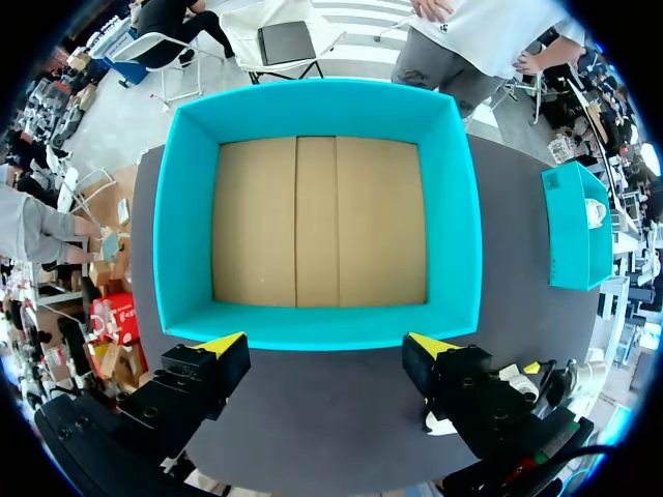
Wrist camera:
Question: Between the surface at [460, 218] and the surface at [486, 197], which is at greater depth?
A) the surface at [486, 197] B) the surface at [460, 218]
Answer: A)

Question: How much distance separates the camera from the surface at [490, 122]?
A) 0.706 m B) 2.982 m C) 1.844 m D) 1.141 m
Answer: D)

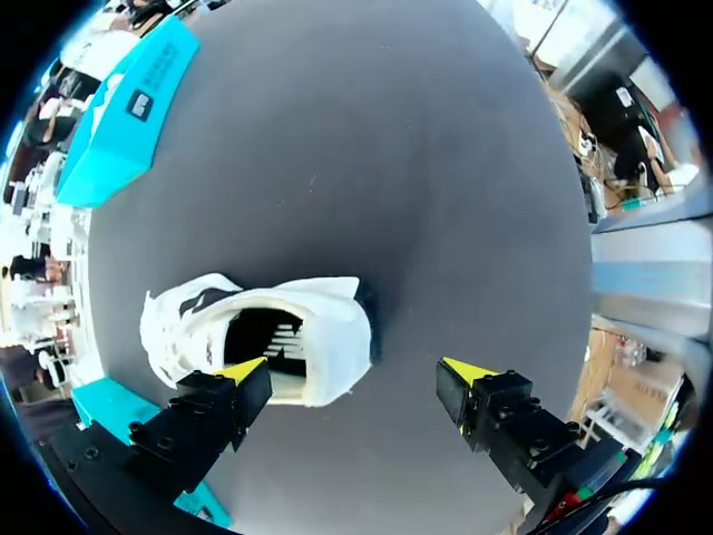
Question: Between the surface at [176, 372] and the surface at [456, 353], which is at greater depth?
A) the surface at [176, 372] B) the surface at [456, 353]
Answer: B)

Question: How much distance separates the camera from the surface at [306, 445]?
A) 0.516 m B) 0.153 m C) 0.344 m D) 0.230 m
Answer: D)

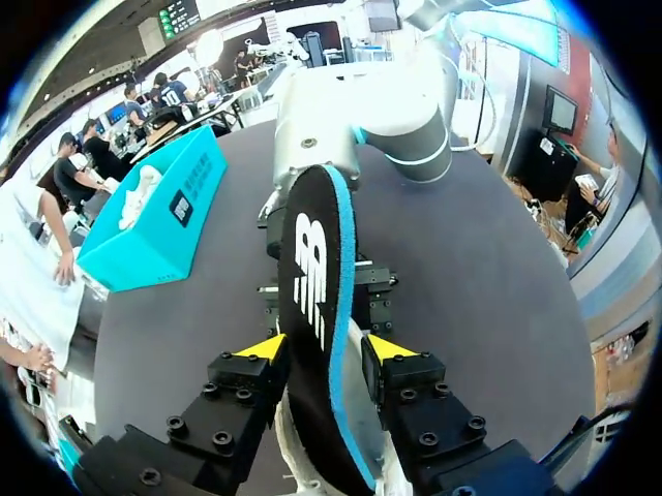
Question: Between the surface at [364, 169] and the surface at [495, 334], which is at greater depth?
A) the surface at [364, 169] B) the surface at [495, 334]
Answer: A)

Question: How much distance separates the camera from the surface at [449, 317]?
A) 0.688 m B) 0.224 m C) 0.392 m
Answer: B)

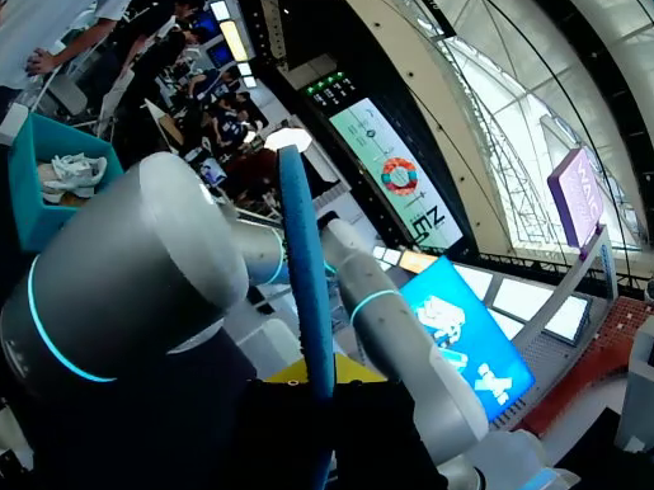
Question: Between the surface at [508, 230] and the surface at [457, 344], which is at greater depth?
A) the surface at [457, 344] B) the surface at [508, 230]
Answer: B)

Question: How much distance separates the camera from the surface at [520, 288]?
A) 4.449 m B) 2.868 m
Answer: B)

